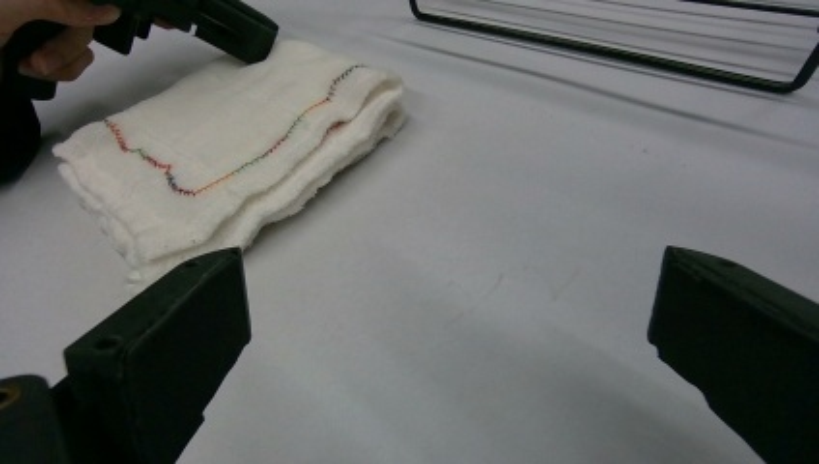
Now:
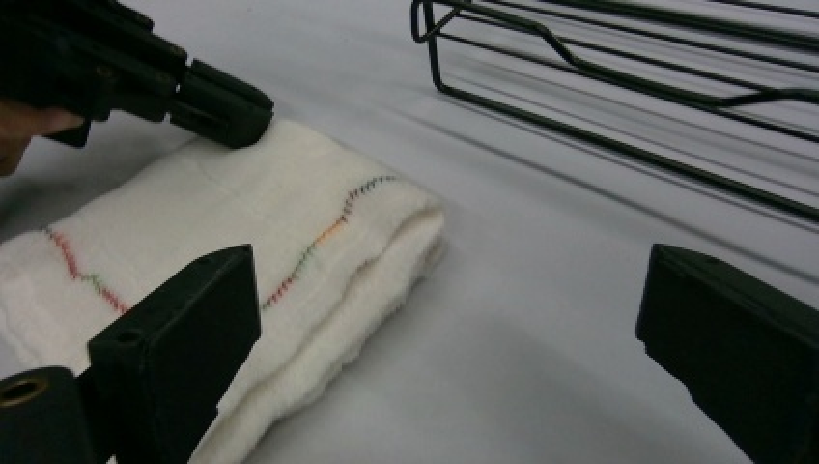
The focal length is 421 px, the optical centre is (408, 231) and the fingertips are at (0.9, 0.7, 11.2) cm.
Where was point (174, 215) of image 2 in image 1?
[199, 106]
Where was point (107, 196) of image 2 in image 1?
[148, 99]
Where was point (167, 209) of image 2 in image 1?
[193, 103]
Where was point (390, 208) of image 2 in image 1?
[361, 85]
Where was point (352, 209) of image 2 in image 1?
[335, 92]
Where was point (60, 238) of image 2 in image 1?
[114, 126]
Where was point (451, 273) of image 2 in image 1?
[410, 135]
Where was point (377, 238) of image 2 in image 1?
[352, 107]
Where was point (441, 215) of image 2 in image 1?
[400, 87]
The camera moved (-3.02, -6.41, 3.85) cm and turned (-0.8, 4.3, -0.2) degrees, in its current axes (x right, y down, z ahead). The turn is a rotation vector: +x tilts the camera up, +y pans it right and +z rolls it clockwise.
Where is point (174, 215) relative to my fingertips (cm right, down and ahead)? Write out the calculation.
Match in image 1: (199, 106)
Lens distortion: small
With the camera's turn undone = (199, 106) rotated by (0.8, -4.3, 0.2) degrees = (157, 93)
Disparity in y = 93 - 215 = -122 px
Pixels from centre = 93 - 231 = -138 px
Depth = (focal length × move down - pixels from centre × move ahead) / disparity = (421 × (-6.41) - (-138) × 3.85) / (-122) = (-2698.61 - (-531.3)) / (-122) = -2167.31 / (-122) = 17.8 cm
Right of the camera = (x - centre x) × depth / focal length = (174 - 408) × 17.8 / 421 = -9.9 cm
Down from the camera = (y - centre y) × depth / focal length = (215 - 231) × 17.8 / 421 = -0.7 cm
From the fingertips = (right, down, depth) - fingertips = (-9.9, -0.7, 17.8) - (0.9, 0.7, 11.2) = (-10.8, -1.4, 6.6) cm
Would closing now pinch that exact spot? no
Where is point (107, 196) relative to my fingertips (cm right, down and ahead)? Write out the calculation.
Match in image 1: (148, 99)
Lens distortion: small
With the camera's turn undone = (148, 99) rotated by (0.8, -4.3, 0.2) degrees = (101, 84)
Disparity in y = 84 - 196 = -112 px
Pixels from centre = 84 - 231 = -147 px
Depth = (focal length × move down - pixels from centre × move ahead) / disparity = (421 × (-6.41) - (-147) × 3.85) / (-112) = (-2698.61 - (-565.95)) / (-112) = -2132.66 / (-112) = 19.0 cm
Right of the camera ≈ -13.8 cm
Down from the camera ≈ -1.6 cm
From the fingertips = (right, down, depth) - fingertips = (-13.8, -1.6, 19.0) - (0.9, 0.7, 11.2) = (-14.7, -2.3, 7.8) cm
Would closing now pinch that exact spot? no
